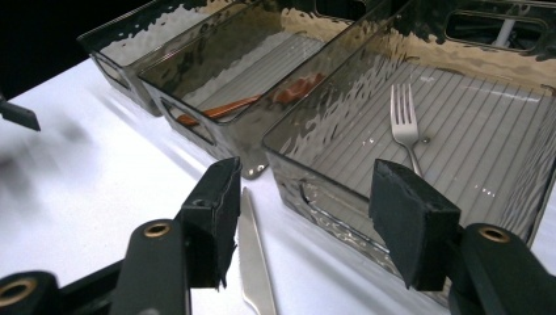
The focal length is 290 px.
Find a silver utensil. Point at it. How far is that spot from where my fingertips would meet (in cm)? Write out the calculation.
Where the fingertips would meet: pixel (300, 174), depth: about 11.2 cm
Silver utensil: pixel (257, 295), depth: about 20.3 cm
Ahead = object depth - fingertip depth = 20.3 - 11.2 = 9.1 cm
Right of the fingertips: about -2.3 cm
Down from the fingertips: about 9.3 cm
Total distance = sqrt(ahead^2 + right^2 + down^2) = sqrt(9.1^2 + (-2.3)^2 + 9.3^2) = 13.2 cm
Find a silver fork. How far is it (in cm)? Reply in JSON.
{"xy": [401, 108], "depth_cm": 29.6}
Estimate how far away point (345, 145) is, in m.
0.280
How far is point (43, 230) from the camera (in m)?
0.286
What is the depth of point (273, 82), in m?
0.372
